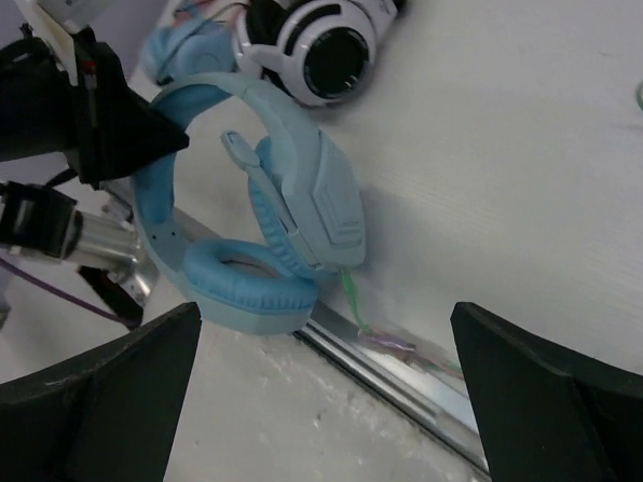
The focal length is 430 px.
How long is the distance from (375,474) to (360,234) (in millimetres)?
182

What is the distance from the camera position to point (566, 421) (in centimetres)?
7.8

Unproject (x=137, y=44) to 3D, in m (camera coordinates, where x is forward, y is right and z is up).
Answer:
(0.761, -0.328, 0.350)

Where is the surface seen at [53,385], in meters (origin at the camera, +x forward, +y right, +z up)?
(0.081, -0.051, -0.028)

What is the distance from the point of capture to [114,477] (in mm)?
91

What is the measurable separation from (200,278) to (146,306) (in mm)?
251

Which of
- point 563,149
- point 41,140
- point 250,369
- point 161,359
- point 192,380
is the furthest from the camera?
point 192,380

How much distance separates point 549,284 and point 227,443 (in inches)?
12.60

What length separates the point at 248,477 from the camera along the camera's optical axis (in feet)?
1.246

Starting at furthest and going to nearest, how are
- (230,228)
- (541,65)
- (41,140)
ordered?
(230,228), (541,65), (41,140)

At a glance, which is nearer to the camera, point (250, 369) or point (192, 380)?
point (250, 369)

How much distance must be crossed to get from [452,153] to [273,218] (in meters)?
0.166

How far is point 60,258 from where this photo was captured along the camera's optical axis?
1.603ft

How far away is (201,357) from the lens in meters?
0.454

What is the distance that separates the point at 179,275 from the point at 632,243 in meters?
0.332

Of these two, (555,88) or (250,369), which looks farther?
(250,369)

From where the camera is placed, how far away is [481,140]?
1.126ft

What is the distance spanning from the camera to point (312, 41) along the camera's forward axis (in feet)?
1.196

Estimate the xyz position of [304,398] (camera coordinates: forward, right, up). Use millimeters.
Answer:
(369, -15, -138)

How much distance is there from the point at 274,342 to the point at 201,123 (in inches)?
13.10

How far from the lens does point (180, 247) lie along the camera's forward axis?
386 millimetres

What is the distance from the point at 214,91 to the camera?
313 millimetres

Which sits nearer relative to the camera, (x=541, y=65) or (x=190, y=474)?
(x=541, y=65)
